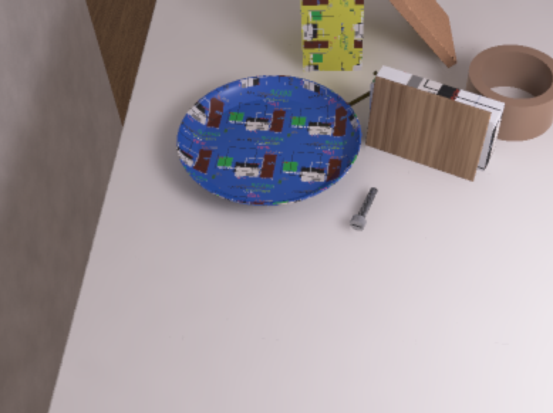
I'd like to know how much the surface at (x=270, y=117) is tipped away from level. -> about 0 degrees
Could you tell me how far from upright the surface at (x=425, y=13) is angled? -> about 39 degrees
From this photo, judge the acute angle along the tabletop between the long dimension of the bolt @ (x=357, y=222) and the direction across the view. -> about 66 degrees
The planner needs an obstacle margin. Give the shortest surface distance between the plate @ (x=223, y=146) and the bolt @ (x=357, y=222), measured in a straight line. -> about 28 millimetres
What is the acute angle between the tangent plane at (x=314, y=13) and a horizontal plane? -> about 90 degrees
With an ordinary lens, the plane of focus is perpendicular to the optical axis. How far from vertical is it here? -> about 49 degrees
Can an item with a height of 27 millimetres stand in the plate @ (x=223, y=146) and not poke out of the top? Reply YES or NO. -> NO
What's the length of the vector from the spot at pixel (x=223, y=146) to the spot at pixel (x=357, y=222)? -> about 175 millimetres
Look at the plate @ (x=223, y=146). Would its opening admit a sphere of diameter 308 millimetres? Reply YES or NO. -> NO
